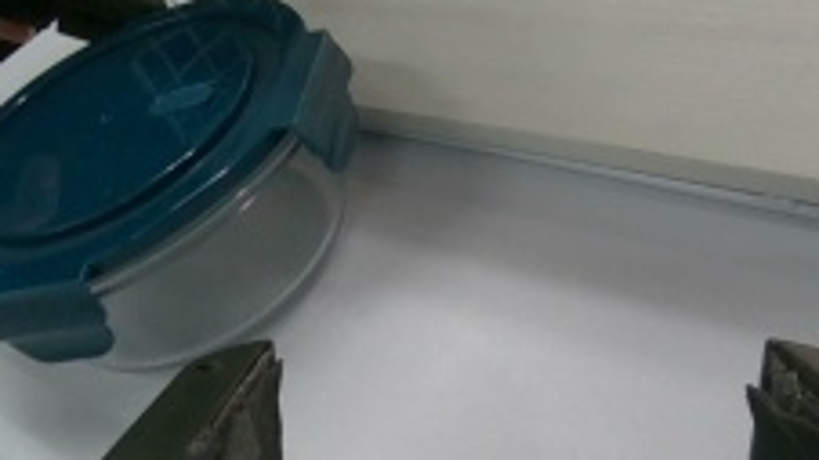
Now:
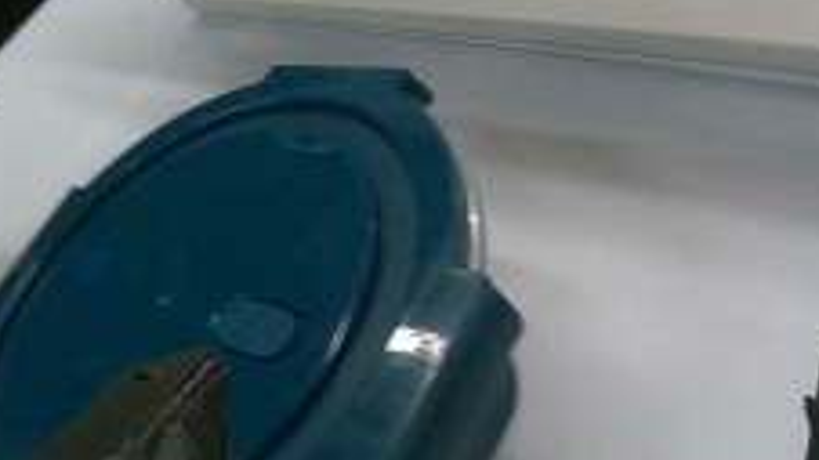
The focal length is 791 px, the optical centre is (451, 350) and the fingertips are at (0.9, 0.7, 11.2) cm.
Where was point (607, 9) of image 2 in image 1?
[551, 117]
